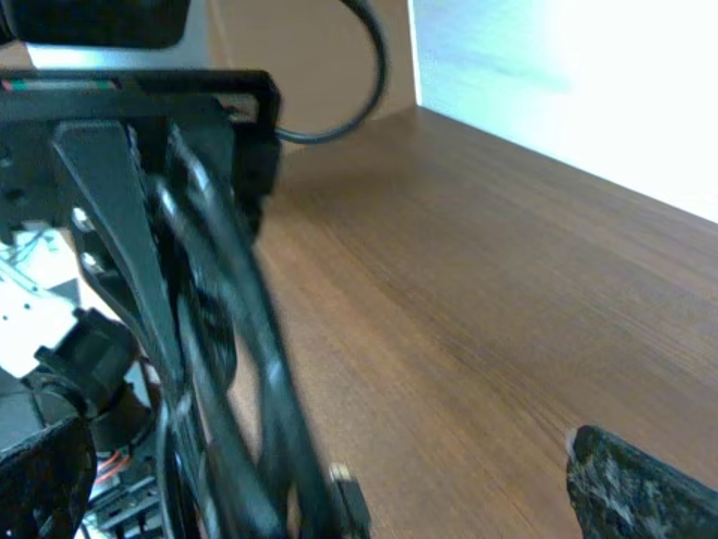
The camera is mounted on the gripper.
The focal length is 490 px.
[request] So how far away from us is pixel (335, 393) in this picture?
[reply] ~53.4 cm
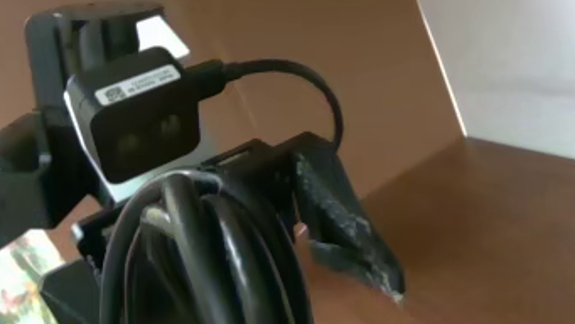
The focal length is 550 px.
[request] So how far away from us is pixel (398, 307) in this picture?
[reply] ~77.7 cm
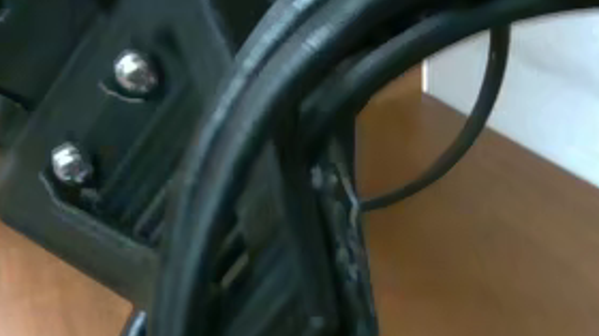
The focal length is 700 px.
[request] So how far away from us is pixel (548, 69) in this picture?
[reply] ~91.9 cm
